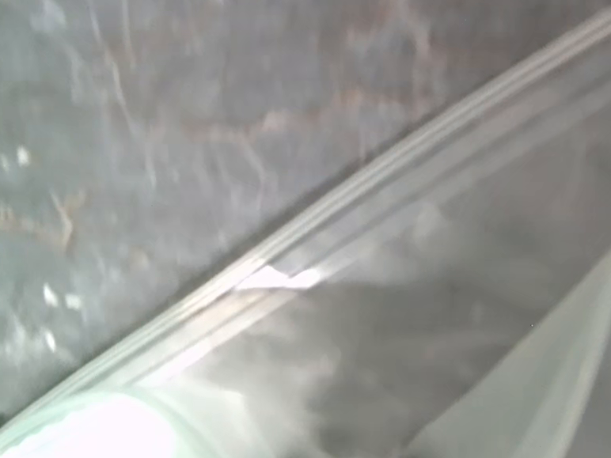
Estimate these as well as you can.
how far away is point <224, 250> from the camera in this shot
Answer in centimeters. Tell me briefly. The depth of point <224, 250> is 9.5 cm.
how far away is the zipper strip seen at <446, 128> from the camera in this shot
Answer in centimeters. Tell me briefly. The depth of the zipper strip seen at <446, 128> is 7.4 cm.
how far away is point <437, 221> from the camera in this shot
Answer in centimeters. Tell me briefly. The depth of point <437, 221> is 8.5 cm.
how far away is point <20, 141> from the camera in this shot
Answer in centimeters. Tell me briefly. The depth of point <20, 141> is 10.3 cm.
